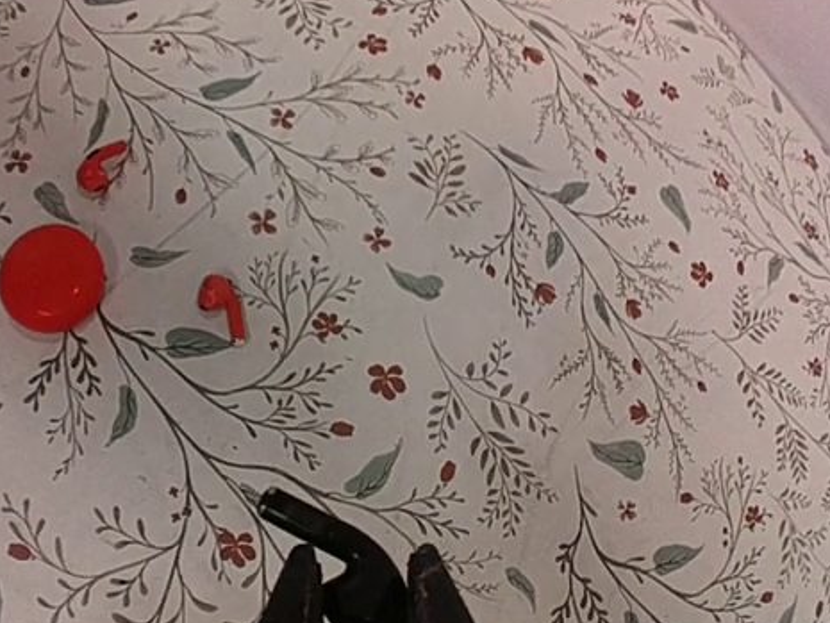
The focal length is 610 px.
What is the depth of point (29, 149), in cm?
27.9
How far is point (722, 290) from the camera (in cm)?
31.5
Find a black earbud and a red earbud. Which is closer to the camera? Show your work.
Black earbud: pixel (365, 598), depth ≈ 7.5 cm
Red earbud: pixel (218, 295), depth ≈ 25.3 cm
Comparison: 7.5 < 25.3
Closer to the camera: black earbud
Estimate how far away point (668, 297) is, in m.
0.306
